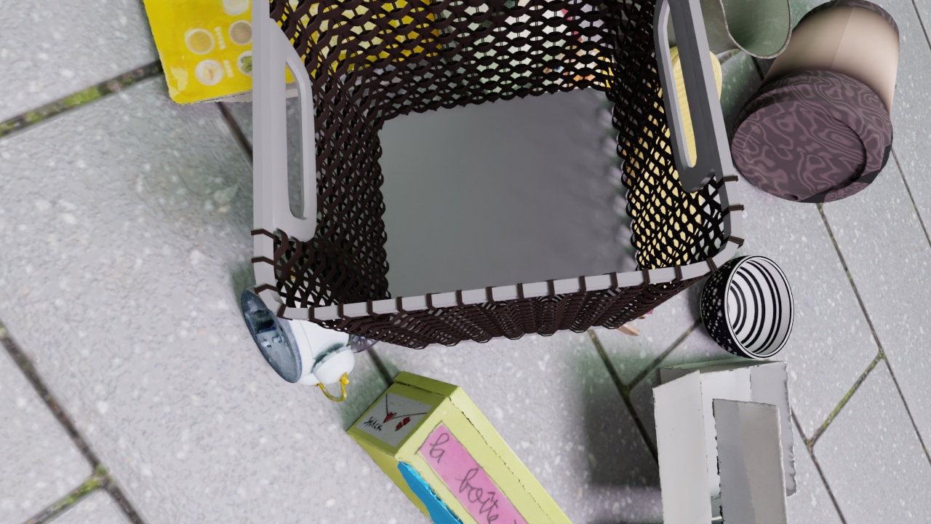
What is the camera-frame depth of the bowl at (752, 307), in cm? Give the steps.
Edge pixels: (747, 255), (747, 357)
Actual size parallel to the image plane ≈ 12.1 cm
Apparent size = 357 − 255 = 102 px
Focal length ≈ 670 px
Distance = focal length × actual size ÷ apparent size = 670 × 12.1 ÷ 102 = 79.5 cm
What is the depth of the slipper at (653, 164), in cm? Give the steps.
Edge pixels: (671, 48), (703, 259)
Actual size parallel to the image plane ≈ 23.5 cm
Apparent size = √((703 − 671)² + (259 − 48)²) = 213 px
Distance = focal length × actual size ÷ apparent size = 670 × 23.5 ÷ 213 = 73.9 cm
